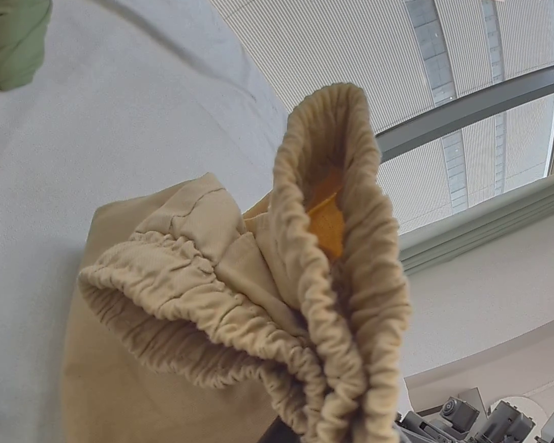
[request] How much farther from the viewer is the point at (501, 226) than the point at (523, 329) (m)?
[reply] 0.33 m
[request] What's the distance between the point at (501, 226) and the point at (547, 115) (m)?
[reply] 0.88 m
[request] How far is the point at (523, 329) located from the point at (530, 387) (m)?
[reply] 0.76 m
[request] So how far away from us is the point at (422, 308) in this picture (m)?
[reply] 1.70 m
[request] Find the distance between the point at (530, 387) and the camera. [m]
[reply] 1.26 m
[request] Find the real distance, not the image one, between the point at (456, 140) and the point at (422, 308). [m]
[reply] 1.22 m
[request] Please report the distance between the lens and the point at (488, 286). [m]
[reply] 1.49 m
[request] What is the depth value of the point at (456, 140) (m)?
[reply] 1.27 m
